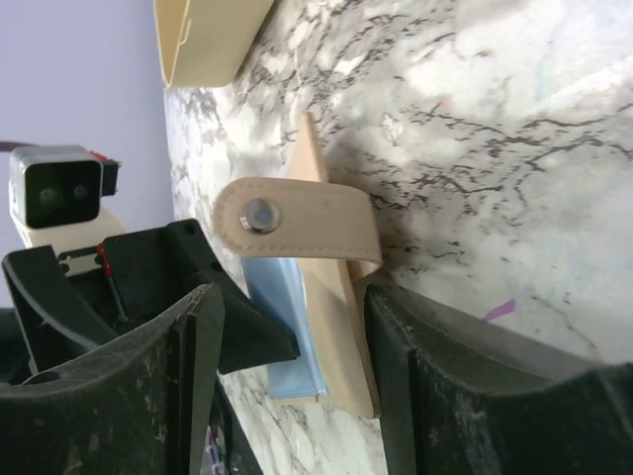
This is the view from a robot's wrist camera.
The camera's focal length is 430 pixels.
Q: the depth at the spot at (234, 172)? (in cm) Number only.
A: 32.0
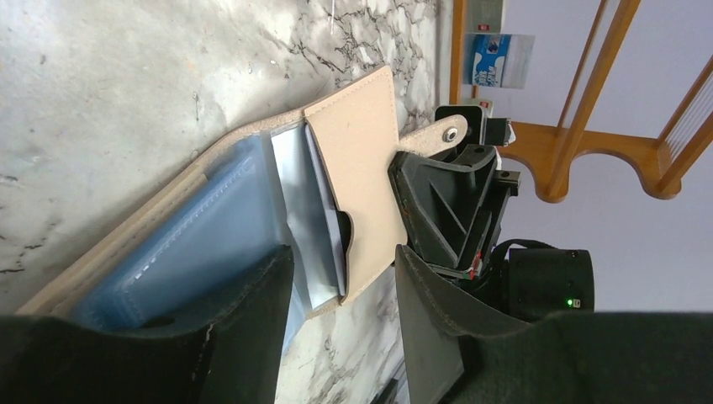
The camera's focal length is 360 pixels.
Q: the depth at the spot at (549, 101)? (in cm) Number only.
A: 67.7
